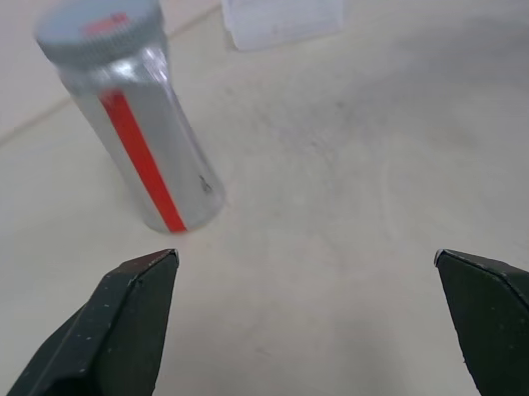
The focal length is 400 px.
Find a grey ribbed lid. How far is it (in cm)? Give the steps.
Position in the image: (86, 33)
Edge pixels: (35, 33), (161, 33)
Span in pixels = 161 - 35 = 126 px
Physical span ≈ 4.7 cm
Distance = focal length * physical span / span in pixels = 400 * 4.7 / 126 = 14.9 cm
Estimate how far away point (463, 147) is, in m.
0.223
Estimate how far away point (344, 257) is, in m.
0.190
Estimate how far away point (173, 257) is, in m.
0.101
